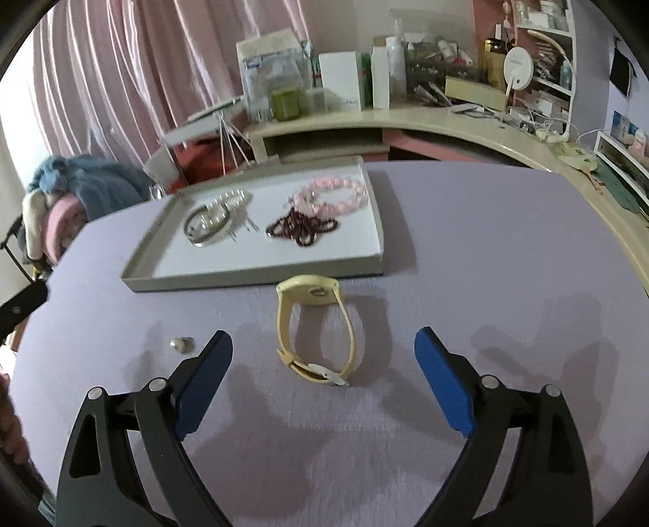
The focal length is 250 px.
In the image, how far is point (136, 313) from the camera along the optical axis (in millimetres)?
225

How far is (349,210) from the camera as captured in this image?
279mm

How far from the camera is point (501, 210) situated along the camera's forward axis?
0.249 m

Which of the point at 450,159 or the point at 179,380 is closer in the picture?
the point at 179,380

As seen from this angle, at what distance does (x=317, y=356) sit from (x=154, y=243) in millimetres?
278

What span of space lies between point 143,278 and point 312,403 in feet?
0.717

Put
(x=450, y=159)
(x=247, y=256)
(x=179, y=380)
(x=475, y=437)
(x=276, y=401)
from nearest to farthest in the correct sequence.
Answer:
1. (x=475, y=437)
2. (x=179, y=380)
3. (x=276, y=401)
4. (x=247, y=256)
5. (x=450, y=159)

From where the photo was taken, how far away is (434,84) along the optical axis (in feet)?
2.147

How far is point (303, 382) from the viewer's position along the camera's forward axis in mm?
162

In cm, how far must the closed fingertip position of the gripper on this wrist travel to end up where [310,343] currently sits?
5.9

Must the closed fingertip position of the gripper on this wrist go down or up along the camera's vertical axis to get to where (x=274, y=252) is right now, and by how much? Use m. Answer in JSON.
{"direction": "up", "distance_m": 0.047}

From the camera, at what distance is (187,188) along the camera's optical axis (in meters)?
0.351

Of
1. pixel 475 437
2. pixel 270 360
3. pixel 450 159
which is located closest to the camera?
pixel 475 437

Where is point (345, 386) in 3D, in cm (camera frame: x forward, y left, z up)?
(15.5, -1.5, -8.3)

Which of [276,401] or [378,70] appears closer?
[276,401]

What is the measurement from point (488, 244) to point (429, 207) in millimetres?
83

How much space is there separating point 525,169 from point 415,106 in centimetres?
46.7

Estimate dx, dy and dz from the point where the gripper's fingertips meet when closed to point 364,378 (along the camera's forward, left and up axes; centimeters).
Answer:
(2.8, -2.7, -4.2)

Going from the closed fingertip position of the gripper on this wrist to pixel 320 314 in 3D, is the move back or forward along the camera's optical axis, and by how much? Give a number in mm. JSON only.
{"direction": "forward", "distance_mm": 68}

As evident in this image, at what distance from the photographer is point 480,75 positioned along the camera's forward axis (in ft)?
2.029

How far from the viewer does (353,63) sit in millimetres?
520

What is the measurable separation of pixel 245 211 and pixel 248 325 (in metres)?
0.172

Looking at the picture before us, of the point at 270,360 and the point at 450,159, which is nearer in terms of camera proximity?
the point at 270,360

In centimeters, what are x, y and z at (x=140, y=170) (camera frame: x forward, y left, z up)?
(95.9, 93.7, 47.5)

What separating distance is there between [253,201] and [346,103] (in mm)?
506

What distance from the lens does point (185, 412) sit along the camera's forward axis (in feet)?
0.204

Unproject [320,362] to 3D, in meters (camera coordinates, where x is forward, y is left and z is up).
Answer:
(0.170, 0.003, -0.071)
